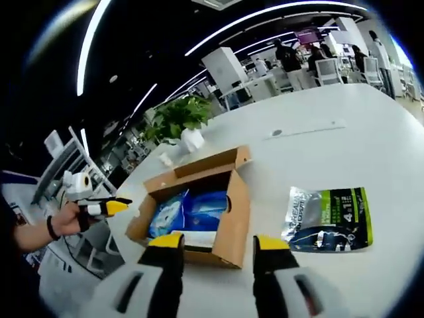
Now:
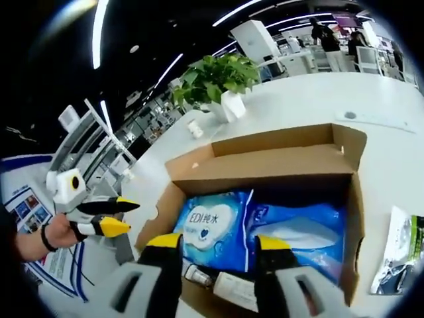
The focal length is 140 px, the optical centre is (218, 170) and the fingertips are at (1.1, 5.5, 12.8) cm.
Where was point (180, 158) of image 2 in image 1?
[153, 178]
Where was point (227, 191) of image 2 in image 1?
[178, 193]
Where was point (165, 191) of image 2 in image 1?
[144, 199]
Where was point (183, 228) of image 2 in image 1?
[156, 221]
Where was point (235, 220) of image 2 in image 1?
[181, 206]
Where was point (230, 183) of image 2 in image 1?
[179, 188]
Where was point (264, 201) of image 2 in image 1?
[196, 194]
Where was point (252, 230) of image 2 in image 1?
[190, 210]
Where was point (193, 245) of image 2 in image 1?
[160, 227]
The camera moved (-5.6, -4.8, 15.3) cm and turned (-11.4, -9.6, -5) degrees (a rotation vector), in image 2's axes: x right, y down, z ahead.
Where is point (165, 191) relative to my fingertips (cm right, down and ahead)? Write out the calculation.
Same point in image 1: (144, 199)
Lens distortion: too large to triangulate
Depth ≈ 25.6 cm
Right of the camera ≈ -10.3 cm
Down from the camera ≈ 4.0 cm
Offset = (right, down, depth) − fingertips = (-10.3, 4.0, 25.6) − (1.1, 5.5, 12.8) = (-11.4, -1.5, 12.8) cm
Between the fingers? no
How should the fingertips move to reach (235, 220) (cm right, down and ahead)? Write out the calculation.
Same point in image 1: (181, 206)
Lens distortion: small
Without the rotation = (181, 206) rotated by (11.4, 9.6, 5) degrees = (204, 175)
Shift in y = 175 − 220 = -45 px
Pixels from centre = 175 − 170 = 5 px
Depth = (focal length × move down − pixels from centre × move ahead) ÷ shift = (140 × (-4.8) − 5 × 15.3) ÷ (-45) = (-672 − 76.5) ÷ (-45) = -748.5 ÷ (-45) = 16.6 cm
Right of the camera ≈ 2.2 cm
Down from the camera ≈ 6.3 cm
Offset = (right, down, depth) − fingertips = (2.2, 6.3, 16.6) − (1.1, 5.5, 12.8) = (1.1, 0.8, 3.8) cm
Between the fingers? no
